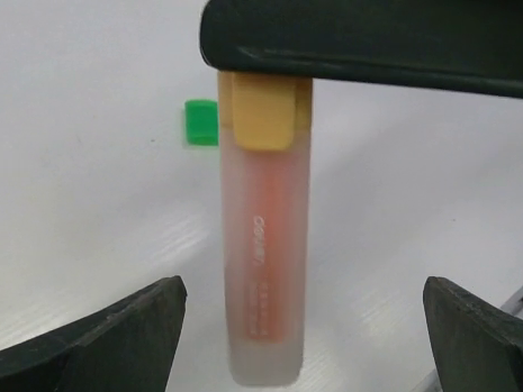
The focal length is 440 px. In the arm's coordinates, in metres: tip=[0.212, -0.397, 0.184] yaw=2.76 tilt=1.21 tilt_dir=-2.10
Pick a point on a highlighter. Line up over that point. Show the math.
Highlighter: at (264, 110)
Where the gripper would land: (225, 328)
Error right in the image ≈ -0.027 m (as if seen from straight overhead; perspective puts the point's pixel right of the landing spot)
Error up in the image ≈ 0.032 m
Image right, in the arm's axes = (cos(yaw), sin(yaw)) = (cos(2.76), sin(2.76)) = (-0.928, 0.372)
Image up, in the arm's axes = (-sin(yaw), cos(yaw)) = (-0.372, -0.928)
Move = error right × image right + error up × image up = -0.027 × (-0.928, 0.372) + 0.032 × (-0.372, -0.928) = (0.013, -0.040) m
New position = tip + move = (0.212, -0.397) + (0.013, -0.040) = (0.225, -0.437) m
Length of the move = √(0.013² + (-0.040)²) = 0.042 m
Lined up to begin with (within 0.02 m)? 0.042 ≥ 0.02, so no
